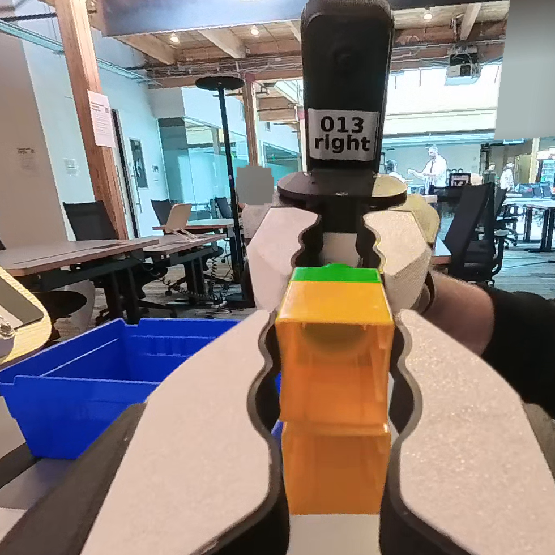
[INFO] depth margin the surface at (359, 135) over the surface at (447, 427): 19.1 cm
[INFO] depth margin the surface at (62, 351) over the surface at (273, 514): 51.0 cm
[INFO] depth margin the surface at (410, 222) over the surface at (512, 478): 15.1 cm
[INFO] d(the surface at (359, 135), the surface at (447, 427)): 21.9 cm
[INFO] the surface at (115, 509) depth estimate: 6.9 cm
